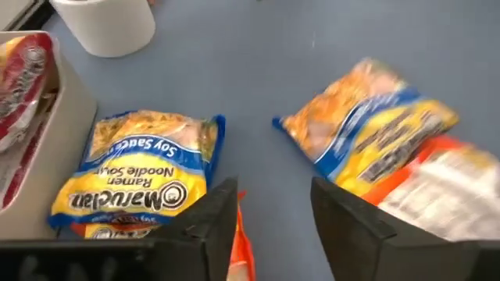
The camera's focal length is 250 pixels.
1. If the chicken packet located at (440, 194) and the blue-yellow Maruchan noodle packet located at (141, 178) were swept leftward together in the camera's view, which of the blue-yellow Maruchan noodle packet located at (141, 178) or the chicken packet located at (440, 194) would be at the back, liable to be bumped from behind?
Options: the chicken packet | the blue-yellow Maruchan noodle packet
the chicken packet
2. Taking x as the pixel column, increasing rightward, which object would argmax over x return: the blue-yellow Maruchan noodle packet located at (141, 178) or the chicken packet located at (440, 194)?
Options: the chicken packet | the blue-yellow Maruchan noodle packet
the chicken packet
